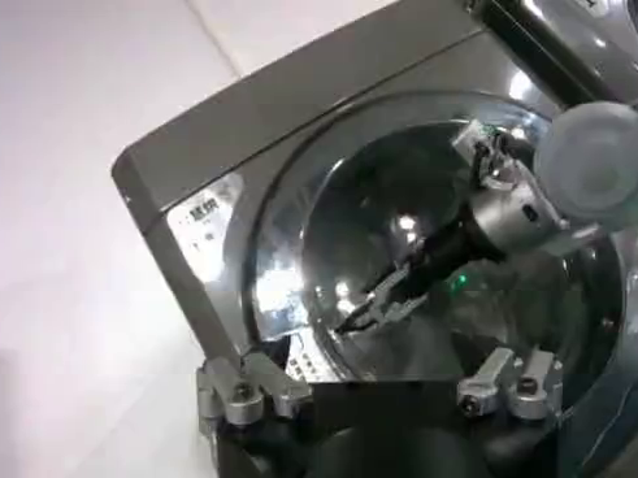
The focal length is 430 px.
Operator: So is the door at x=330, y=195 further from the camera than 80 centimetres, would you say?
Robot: No.
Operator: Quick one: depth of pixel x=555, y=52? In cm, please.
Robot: That's 69.0 centimetres.
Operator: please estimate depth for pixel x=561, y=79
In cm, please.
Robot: Looks like 69.4 centimetres.
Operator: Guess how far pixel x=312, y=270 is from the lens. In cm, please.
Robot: Maybe 57.9 centimetres.
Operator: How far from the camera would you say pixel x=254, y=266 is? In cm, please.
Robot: Maybe 58.2 centimetres.
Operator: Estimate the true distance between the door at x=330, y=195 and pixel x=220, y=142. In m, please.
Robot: approx 0.188 metres
